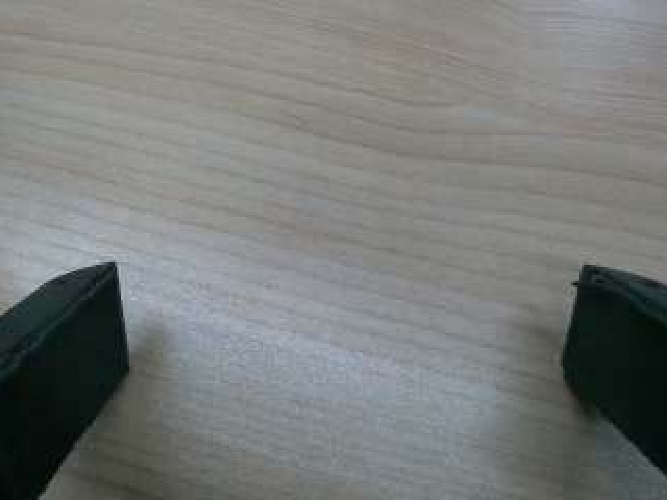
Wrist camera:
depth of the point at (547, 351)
10.1 cm
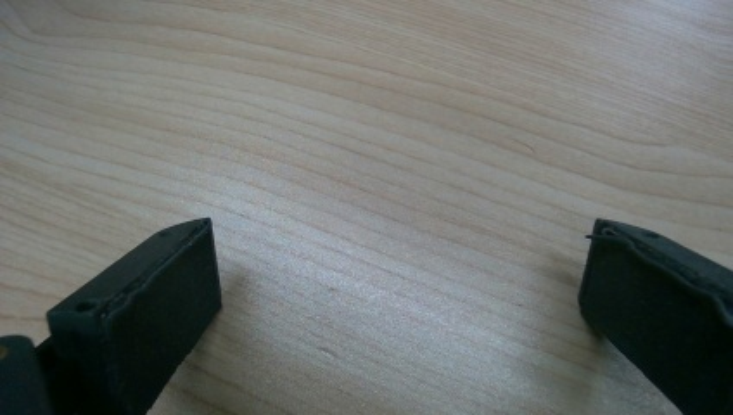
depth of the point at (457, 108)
12.5 cm
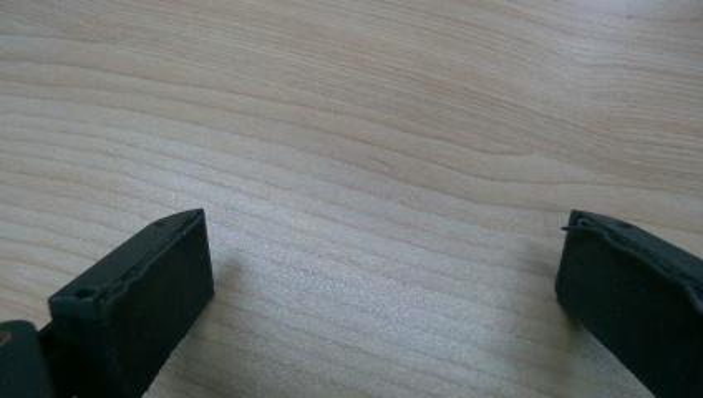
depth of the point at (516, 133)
11.8 cm
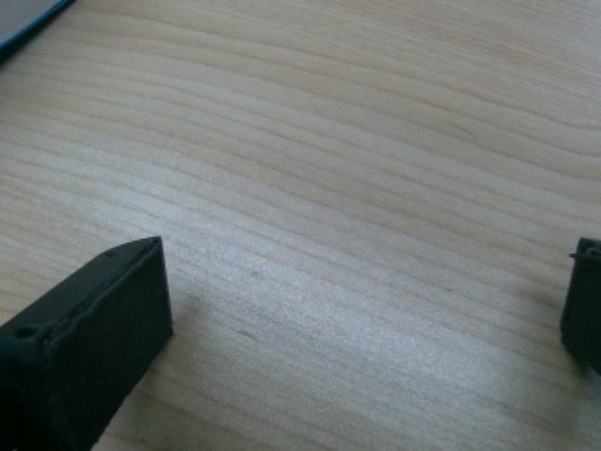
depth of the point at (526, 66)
12.9 cm
